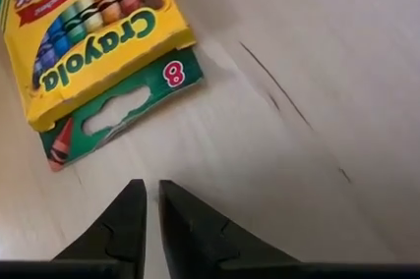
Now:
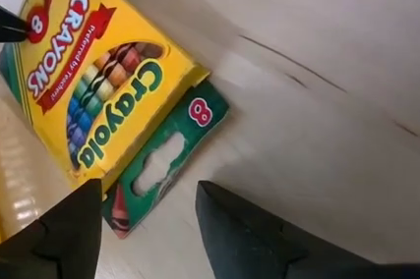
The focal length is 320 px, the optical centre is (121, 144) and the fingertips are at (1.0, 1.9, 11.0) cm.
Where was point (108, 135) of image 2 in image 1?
[81, 65]
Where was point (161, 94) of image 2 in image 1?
[147, 43]
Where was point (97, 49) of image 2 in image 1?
out of view
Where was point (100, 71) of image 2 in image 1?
[96, 3]
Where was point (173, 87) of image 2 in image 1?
[160, 40]
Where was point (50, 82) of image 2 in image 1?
out of view
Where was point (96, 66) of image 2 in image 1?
out of view
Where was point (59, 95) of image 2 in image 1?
[44, 13]
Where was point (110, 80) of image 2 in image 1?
[103, 14]
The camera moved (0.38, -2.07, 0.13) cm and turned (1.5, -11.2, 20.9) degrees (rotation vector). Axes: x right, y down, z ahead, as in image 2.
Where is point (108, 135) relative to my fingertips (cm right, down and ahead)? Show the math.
Match in image 1: (81, 65)
Lens distortion: small
Without the rotation = (81, 65) rotated by (-1.5, 11.2, -20.9) degrees = (119, 83)
Disparity in y = 83 - 135 = -52 px
Pixels from centre = 83 - 144 = -61 px
Depth = (focal length × move down - pixels from centre × move ahead) / disparity = (320 × (-2.07) - (-61) × 0.13) / (-52) = (-662.4 - (-7.93)) / (-52) = -654.47 / (-52) = 12.6 cm
Right of the camera = (x - centre x) × depth / focal length = (108 - 121) × 12.6 / 320 = -0.5 cm
Down from the camera = (y - centre y) × depth / focal length = (135 - 144) × 12.6 / 320 = -0.4 cm
From the fingertips = (right, down, depth) - fingertips = (-0.5, -0.4, 12.6) - (1.0, 1.9, 11.0) = (-1.5, -2.3, 1.6) cm
Between the fingers? no
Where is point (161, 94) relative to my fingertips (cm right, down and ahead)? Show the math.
Match in image 1: (147, 43)
Lens distortion: small
Without the rotation = (147, 43) rotated by (-1.5, 11.2, -20.9) degrees = (172, 36)
Disparity in y = 36 - 94 = -58 px
Pixels from centre = 36 - 144 = -108 px
Depth = (focal length × move down - pixels from centre × move ahead) / disparity = (320 × (-2.07) - (-108) × 0.13) / (-58) = (-662.4 - (-14.04)) / (-58) = -648.36 / (-58) = 11.2 cm
Right of the camera = (x - centre x) × depth / focal length = (161 - 121) × 11.2 / 320 = 1.4 cm
Down from the camera = (y - centre y) × depth / focal length = (94 - 144) × 11.2 / 320 = -1.8 cm
From the fingertips = (right, down, depth) - fingertips = (1.4, -1.8, 11.2) - (1.0, 1.9, 11.0) = (0.4, -3.7, 0.2) cm
Between the fingers? no
